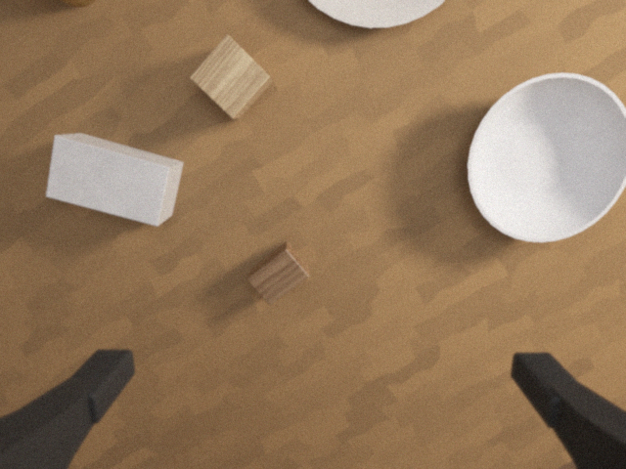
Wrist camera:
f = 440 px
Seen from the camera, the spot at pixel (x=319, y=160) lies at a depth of 16 in.
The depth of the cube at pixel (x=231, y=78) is 14 in.
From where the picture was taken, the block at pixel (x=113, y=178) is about 14 in away.
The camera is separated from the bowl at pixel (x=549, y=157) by 16 in.
